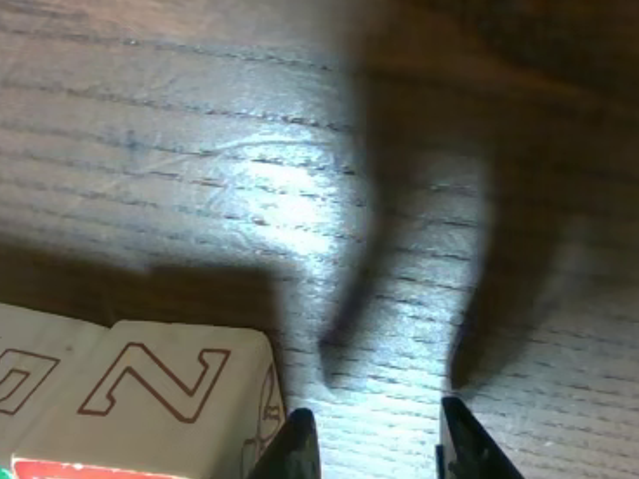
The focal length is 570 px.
Compare the depth of pixel column 566, row 372 and pixel column 433, row 474. Which is farther? -> pixel column 433, row 474
how far away is pixel column 186, row 427 from the camera in this shot -> 8.5 centimetres
Pixel column 16, row 372 closer than 5 centimetres to the lens? -> no
